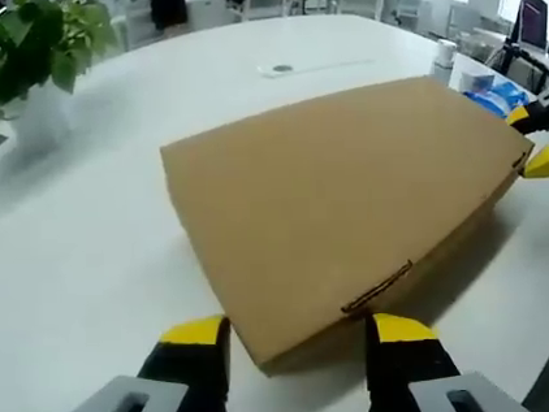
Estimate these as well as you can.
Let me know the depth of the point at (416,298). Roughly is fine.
Approx. 19cm
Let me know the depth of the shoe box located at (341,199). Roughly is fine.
Approx. 13cm
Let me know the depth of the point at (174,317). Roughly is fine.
Approx. 19cm
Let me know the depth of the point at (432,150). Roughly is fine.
Approx. 16cm
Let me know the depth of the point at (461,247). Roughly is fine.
Approx. 21cm
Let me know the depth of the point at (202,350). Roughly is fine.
Approx. 8cm
